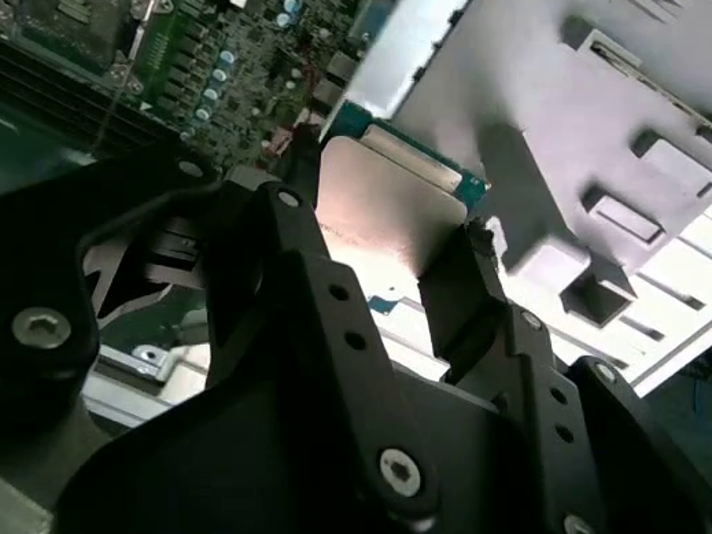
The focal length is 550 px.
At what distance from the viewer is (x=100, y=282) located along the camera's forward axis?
88 mm

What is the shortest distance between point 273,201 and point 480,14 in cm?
26.5

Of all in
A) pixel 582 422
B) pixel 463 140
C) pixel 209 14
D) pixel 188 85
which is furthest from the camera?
pixel 463 140

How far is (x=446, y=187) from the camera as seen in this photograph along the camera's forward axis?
0.142 meters

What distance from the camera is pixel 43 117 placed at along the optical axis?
1.138 feet

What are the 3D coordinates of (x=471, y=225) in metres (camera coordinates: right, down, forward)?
(0.031, -0.011, 0.148)

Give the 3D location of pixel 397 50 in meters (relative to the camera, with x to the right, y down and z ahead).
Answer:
(0.013, -0.069, 0.171)

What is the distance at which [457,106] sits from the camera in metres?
0.347

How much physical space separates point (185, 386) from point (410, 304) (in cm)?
22.5

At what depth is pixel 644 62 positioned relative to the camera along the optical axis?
0.324 metres

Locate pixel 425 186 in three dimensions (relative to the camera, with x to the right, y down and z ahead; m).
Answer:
(0.018, -0.021, 0.141)

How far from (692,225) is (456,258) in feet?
1.083

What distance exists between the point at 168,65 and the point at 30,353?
12.06 inches

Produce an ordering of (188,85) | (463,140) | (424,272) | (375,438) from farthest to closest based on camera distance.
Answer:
(463,140) → (188,85) → (424,272) → (375,438)

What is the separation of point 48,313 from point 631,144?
14.63 inches

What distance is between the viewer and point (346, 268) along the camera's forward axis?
0.093 meters

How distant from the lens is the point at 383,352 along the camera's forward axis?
0.261 ft

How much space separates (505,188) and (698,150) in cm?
15.2

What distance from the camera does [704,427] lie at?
5.609 feet

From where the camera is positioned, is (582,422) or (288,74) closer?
(582,422)

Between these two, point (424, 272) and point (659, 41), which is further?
point (659, 41)

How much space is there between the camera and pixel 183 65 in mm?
323

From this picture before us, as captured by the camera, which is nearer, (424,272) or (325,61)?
(424,272)
